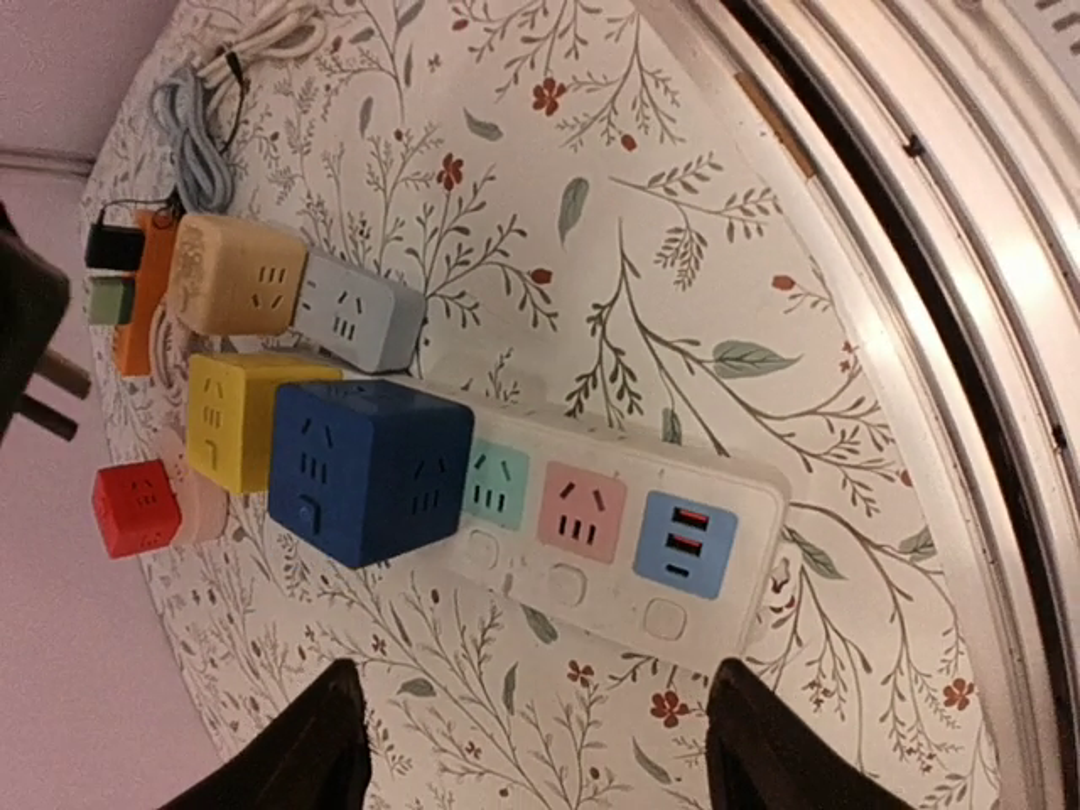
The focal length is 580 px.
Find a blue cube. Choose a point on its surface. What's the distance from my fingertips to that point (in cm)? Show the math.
Where the fingertips would meet: pixel (536, 694), depth ~ 9.3 cm
Blue cube: pixel (368, 463), depth ~ 18.9 cm
Forward = object depth - fingertip depth = 18.9 - 9.3 = 9.6 cm
Right of the fingertips ~ -5.7 cm
Down from the fingertips ~ -3.0 cm
Distance = sqrt(forward**2 + right**2 + down**2) = sqrt(9.6**2 + (-5.7)**2 + (-3.0)**2) = 11.6 cm
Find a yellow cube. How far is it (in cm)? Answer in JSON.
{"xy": [233, 387], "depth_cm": 23.3}
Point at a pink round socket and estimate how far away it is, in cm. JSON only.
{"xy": [205, 502], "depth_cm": 38.9}
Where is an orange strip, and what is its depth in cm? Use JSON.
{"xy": [152, 279], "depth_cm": 42.4}
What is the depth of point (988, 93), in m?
0.146
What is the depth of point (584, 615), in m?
0.216
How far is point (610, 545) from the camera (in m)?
0.209
